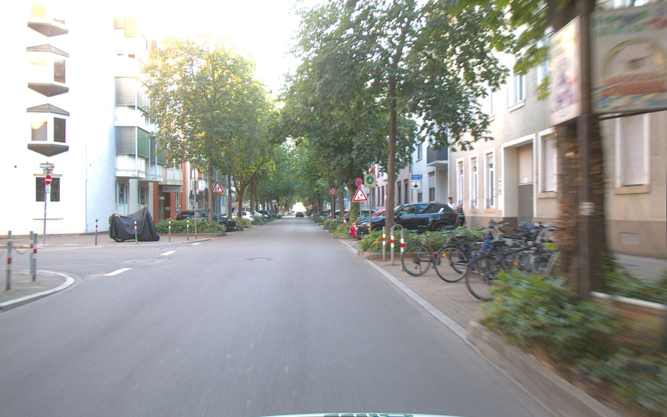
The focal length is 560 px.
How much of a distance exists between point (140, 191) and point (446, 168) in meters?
21.2

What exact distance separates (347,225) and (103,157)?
14547 millimetres

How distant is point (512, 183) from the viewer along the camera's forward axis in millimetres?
23914

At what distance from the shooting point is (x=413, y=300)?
950cm

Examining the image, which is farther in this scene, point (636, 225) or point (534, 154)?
point (534, 154)

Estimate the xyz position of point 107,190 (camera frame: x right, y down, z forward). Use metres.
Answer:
(-13.42, -0.79, 32.54)

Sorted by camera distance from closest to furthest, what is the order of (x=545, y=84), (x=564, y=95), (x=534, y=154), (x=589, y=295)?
(x=589, y=295) < (x=564, y=95) < (x=545, y=84) < (x=534, y=154)

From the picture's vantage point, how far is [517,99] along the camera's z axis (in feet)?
75.0

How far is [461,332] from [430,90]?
9.49 metres

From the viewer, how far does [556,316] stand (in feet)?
16.0

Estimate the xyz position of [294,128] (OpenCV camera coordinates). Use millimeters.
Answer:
(-2369, -3900, 29978)

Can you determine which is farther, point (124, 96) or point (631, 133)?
point (124, 96)

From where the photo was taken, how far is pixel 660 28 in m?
4.77

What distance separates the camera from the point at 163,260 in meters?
16.5

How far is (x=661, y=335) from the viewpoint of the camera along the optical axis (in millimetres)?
4226

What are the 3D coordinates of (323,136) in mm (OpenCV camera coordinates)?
(-832, -3490, 29995)

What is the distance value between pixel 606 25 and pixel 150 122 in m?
35.7

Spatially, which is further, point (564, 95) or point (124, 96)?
point (124, 96)

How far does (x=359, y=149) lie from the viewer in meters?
28.5

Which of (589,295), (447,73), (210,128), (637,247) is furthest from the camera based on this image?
(210,128)

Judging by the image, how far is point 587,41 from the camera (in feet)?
16.4

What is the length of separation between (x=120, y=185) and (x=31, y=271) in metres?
25.8

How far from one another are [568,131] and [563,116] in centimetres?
27
